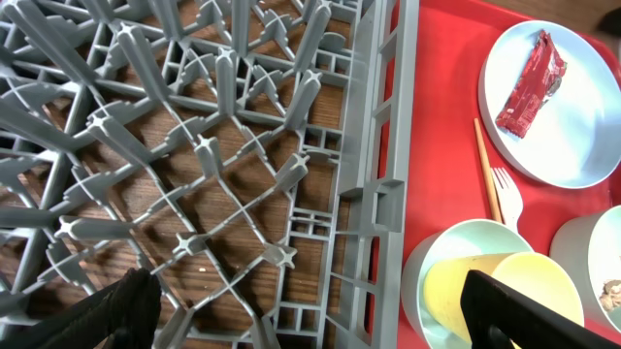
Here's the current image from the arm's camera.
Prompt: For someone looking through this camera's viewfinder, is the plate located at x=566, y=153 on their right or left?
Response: right

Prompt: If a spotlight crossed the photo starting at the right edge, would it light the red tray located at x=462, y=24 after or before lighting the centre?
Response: before

